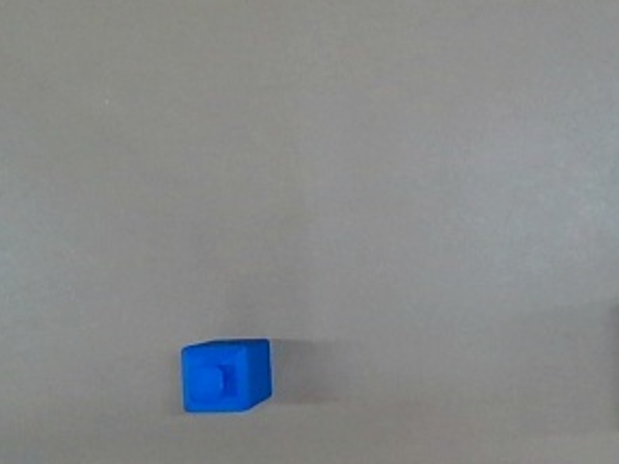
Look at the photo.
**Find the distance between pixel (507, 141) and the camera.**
~62 cm

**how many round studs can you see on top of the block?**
just one

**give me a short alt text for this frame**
A small blue block with a raised stud sits on a plain grey surface.

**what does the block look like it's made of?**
plastic, by the look of it

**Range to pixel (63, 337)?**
~68 cm

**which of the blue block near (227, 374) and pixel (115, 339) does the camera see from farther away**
pixel (115, 339)

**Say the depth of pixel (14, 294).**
~69 cm

